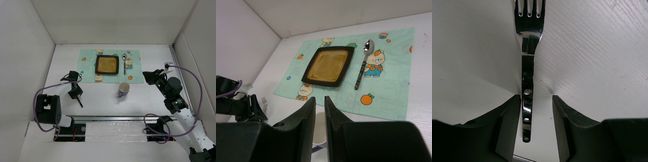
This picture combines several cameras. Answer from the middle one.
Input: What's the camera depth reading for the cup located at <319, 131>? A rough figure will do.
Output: From the viewpoint of this photo, the cup located at <319, 131> is 0.36m away.
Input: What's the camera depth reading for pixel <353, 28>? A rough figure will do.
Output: From the viewpoint of this photo, pixel <353, 28> is 0.64m away.
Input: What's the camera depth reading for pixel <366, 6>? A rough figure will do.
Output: From the viewpoint of this photo, pixel <366, 6> is 0.56m away.
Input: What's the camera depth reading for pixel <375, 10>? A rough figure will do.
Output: From the viewpoint of this photo, pixel <375, 10> is 0.56m away.
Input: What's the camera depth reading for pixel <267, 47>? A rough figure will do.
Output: From the viewpoint of this photo, pixel <267, 47> is 0.89m away.
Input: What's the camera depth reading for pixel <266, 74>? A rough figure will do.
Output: From the viewpoint of this photo, pixel <266, 74> is 0.79m away.
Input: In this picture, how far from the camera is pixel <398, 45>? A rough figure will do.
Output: The camera sees pixel <398, 45> at a depth of 0.47m.
